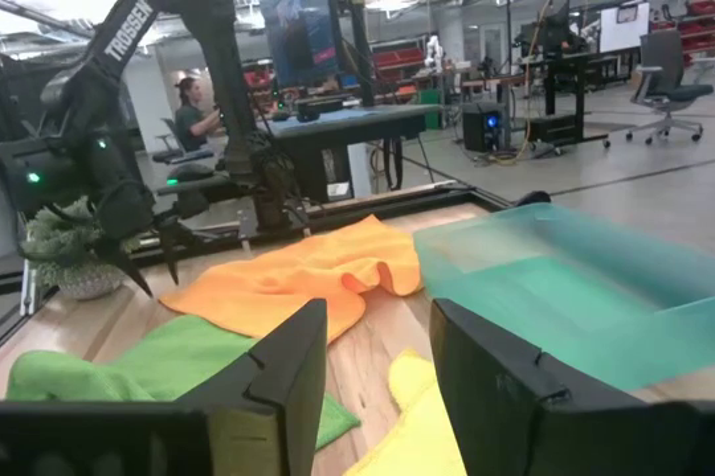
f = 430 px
[request] Can you see if the yellow towel located at (417,450) is left of the fingertips?
[reply] No
[request] Determine the axial distance between the fingertips and the orange towel located at (246,295). (Unit: centimeters) Reply in plain English.
[reply] Looks like 37.9cm.
[request] Find how much the green towel located at (187,349) is above or below the end effector axis, per the wrist camera. (Unit: centimeters) Reply in plain English.
[reply] Move 20.3cm down.
[request] What's the approach distance from the fingertips to the yellow towel located at (417,450) in centimeters? Reply in plain English.
[reply] Looks like 11.5cm.
[request] Along the gripper's axis, how far is the green towel located at (187,349) ahead of the jaws in centimeters? Reply in plain English.
[reply] Roughly 27.3cm ahead of the tips.
[request] lateral delta fingertips to the green towel located at (187,349)
(Unit: centimeters) Reply in plain English.
[reply] Estimate: 16.2cm to the left.
[request] Say whether the arm needs to shift left or right to align with the orange towel located at (246,295). Reply in plain English.
[reply] From what I can see, left.
